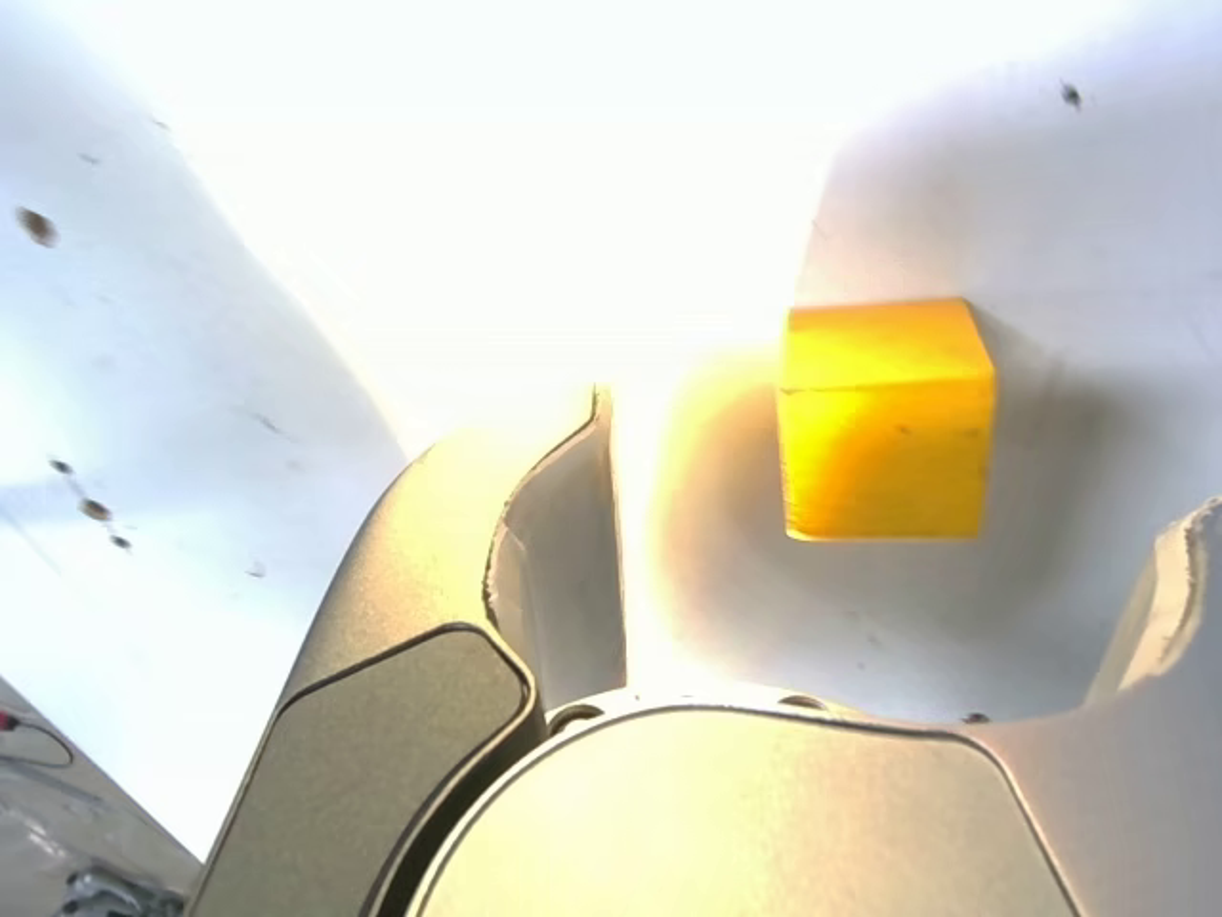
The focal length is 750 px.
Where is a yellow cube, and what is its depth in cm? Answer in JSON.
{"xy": [888, 392], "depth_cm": 14.1}
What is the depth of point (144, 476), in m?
0.271
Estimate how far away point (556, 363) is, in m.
0.204
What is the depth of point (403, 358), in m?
0.214
